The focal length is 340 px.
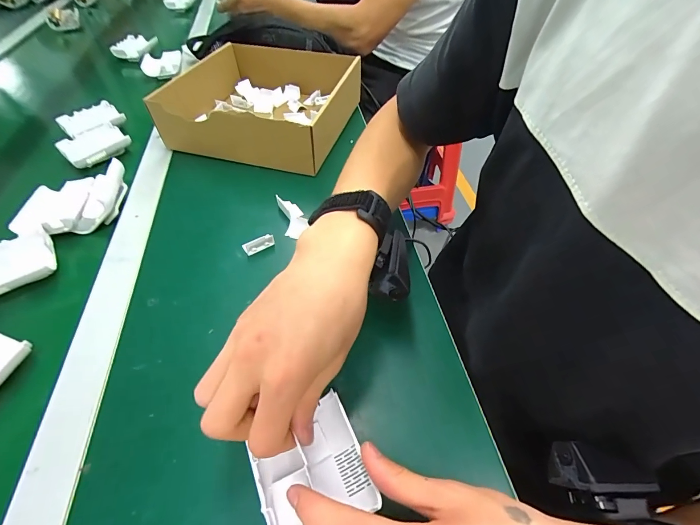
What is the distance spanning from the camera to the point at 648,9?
0.152 m

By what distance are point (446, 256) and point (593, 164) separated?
246mm

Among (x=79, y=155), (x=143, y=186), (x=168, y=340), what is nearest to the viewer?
(x=168, y=340)

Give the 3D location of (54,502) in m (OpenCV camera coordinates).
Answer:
(-0.202, 0.164, 0.234)

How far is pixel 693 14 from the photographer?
139 millimetres

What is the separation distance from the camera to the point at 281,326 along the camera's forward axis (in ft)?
0.664

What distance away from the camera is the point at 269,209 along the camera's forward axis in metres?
0.426

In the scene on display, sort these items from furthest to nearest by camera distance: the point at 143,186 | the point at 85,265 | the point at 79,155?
the point at 79,155 → the point at 143,186 → the point at 85,265

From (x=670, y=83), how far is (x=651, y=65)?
0.57 inches

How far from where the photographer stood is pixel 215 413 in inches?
7.89

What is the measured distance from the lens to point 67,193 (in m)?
0.410

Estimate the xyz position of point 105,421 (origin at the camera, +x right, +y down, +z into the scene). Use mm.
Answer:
(-189, 123, 265)

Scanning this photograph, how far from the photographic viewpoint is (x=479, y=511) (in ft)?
0.612

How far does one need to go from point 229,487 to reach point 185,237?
26.6 cm

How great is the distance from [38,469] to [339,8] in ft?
2.786

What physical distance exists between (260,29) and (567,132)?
606 mm

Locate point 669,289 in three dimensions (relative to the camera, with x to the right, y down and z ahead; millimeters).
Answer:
(153, 13, 165)

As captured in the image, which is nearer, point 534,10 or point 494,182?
point 534,10

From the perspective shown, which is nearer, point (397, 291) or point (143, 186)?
point (397, 291)

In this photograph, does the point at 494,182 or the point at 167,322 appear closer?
the point at 494,182

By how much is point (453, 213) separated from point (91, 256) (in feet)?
3.864

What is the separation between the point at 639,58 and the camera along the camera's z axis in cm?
15.6

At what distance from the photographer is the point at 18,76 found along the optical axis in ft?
4.369
